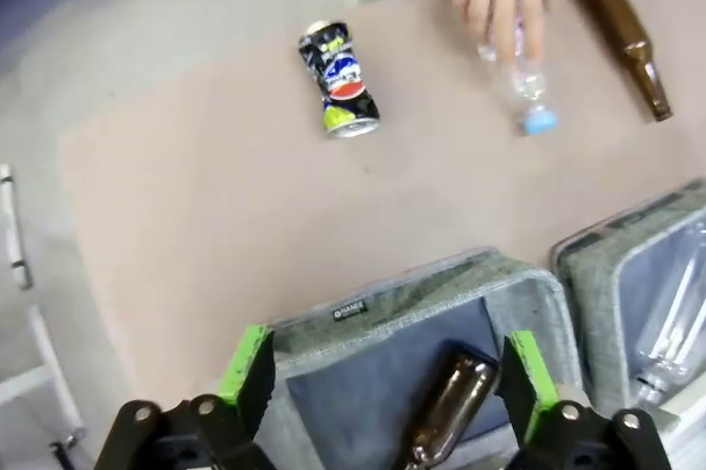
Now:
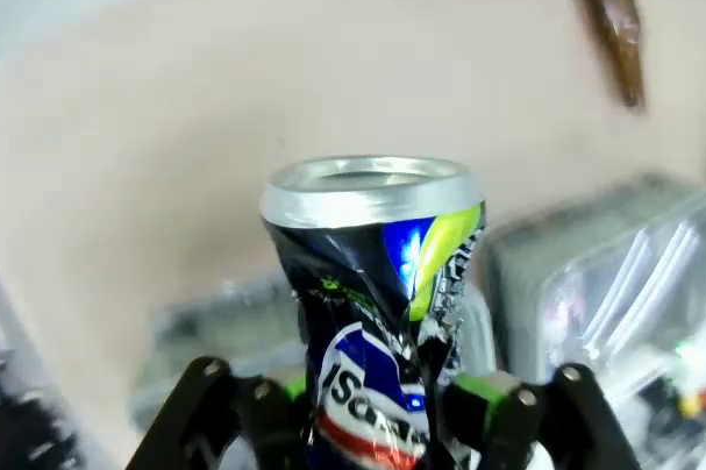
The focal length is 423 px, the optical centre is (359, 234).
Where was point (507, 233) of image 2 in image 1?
[572, 243]
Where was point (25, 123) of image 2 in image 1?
[136, 161]
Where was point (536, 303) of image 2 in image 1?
[605, 285]
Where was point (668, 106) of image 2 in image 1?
[695, 115]
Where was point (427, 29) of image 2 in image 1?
[475, 72]
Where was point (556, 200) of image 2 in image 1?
[611, 211]
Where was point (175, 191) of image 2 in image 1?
[273, 217]
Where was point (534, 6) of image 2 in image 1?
[559, 44]
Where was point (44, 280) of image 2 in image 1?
[143, 304]
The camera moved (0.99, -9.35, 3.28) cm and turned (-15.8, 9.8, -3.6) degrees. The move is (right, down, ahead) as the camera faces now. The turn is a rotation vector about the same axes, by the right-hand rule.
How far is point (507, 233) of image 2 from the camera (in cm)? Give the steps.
Match in image 1: (572, 243)
Lens distortion: too large to triangulate
Estimated depth ≈ 40.2 cm
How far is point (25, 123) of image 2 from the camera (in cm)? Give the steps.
Match in image 1: (136, 161)
Lens distortion: too large to triangulate
Estimated depth ≈ 28.2 cm
